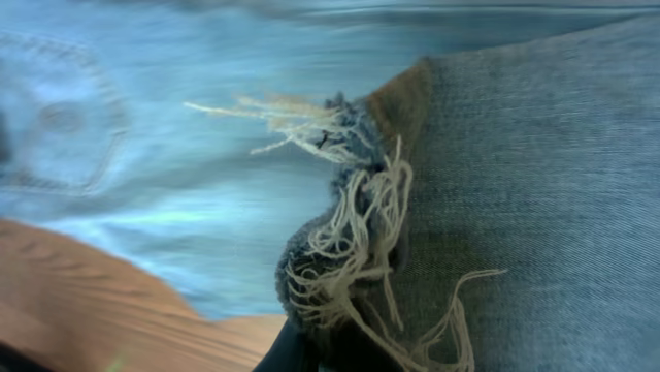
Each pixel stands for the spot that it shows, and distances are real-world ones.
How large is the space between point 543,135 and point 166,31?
0.771 ft

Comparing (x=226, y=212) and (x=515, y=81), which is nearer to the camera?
(x=515, y=81)

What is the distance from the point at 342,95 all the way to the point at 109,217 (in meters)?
0.220

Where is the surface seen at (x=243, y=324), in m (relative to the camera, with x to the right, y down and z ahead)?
(-0.074, 0.125, 0.298)

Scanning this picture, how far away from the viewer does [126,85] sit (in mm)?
248

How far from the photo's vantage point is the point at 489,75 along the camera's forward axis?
0.533 ft

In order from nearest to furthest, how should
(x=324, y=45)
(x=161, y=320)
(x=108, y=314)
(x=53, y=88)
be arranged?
1. (x=324, y=45)
2. (x=53, y=88)
3. (x=161, y=320)
4. (x=108, y=314)

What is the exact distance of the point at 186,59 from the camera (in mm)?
226

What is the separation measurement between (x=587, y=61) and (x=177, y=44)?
23.5 cm

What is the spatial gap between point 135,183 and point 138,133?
40 millimetres

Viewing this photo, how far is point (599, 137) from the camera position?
0.523ft

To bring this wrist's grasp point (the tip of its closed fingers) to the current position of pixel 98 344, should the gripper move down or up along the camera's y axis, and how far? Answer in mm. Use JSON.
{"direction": "down", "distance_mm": 147}

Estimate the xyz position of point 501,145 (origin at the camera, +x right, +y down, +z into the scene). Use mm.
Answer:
(89, -20, 169)

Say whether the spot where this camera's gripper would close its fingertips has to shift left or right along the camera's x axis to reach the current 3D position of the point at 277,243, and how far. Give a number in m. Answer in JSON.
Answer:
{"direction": "left", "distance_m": 0.036}

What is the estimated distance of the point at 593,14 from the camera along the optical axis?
15.2cm

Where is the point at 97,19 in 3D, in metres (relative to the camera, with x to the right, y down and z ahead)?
(-0.160, -0.115, 0.231)

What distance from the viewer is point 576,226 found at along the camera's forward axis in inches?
6.67

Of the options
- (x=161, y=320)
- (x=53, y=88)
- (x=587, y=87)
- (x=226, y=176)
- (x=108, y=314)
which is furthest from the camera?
(x=108, y=314)

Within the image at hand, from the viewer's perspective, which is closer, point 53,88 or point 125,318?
point 53,88

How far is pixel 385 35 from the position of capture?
182 mm

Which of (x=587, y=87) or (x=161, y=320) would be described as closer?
(x=587, y=87)

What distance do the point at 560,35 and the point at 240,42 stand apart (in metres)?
0.174

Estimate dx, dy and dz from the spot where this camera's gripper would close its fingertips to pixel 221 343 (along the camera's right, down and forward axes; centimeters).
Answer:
(-10.0, 11.5, 22.0)

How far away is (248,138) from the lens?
0.751 ft

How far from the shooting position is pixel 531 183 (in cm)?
17.1

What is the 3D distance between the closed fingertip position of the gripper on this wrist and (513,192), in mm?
128

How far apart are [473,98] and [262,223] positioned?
16.2 centimetres
